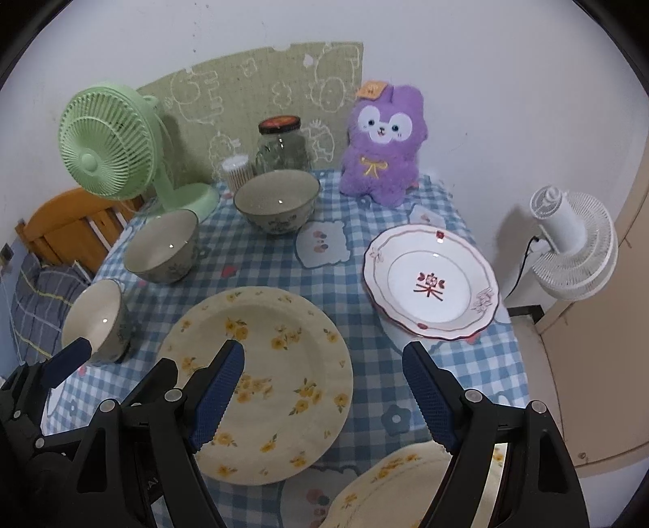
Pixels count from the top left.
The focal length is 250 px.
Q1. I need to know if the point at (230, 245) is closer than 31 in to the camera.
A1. yes

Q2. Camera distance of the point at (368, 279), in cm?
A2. 28 cm

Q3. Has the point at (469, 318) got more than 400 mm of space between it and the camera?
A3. no

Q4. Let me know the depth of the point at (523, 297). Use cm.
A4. 89 cm

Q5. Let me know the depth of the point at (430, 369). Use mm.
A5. 88 mm

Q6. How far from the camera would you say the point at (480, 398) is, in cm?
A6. 7 cm

